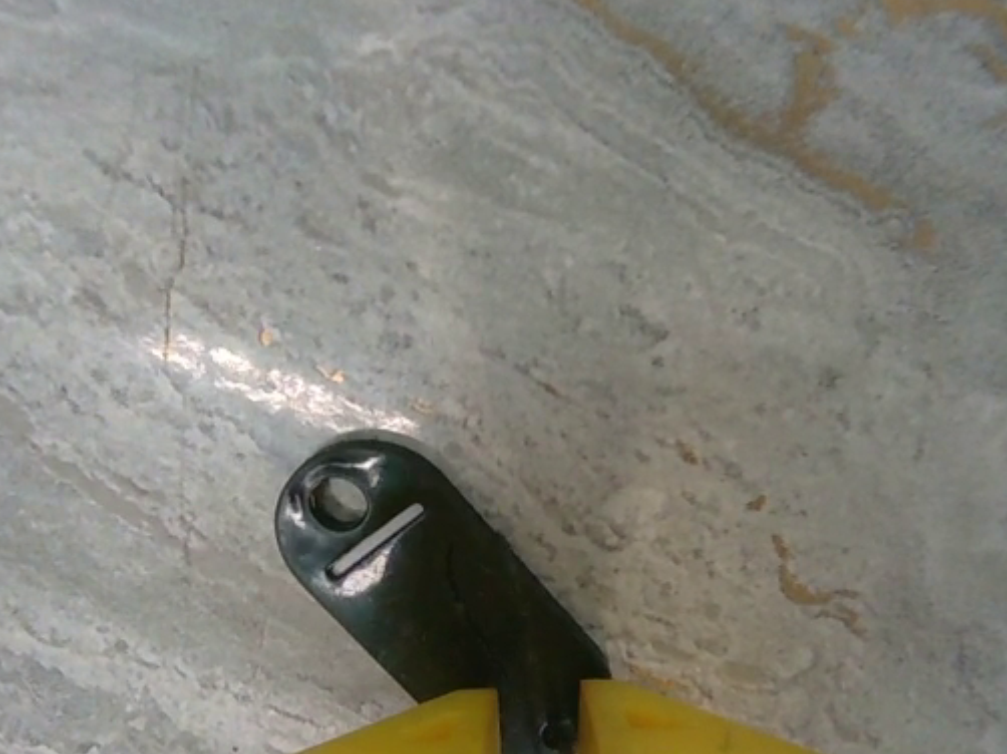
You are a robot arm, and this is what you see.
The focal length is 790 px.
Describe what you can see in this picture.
A flat, shiny black piece with a round hole and a narrow slot near its rounded end is between yellow gripper fingers, over a grey stone-patterned surface with tan veins.
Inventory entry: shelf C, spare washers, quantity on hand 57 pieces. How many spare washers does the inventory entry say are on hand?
The entry lists 57 pieces on hand.
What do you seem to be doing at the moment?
I seem to be gripping a flat object to pick it up or put it down on a surface.
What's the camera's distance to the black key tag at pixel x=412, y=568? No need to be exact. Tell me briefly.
The black key tag at pixel x=412, y=568 lies at roughly 4 inches from the camera.
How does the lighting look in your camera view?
The light is fairly even, with a bright reflection on the surface and glossy highlights.
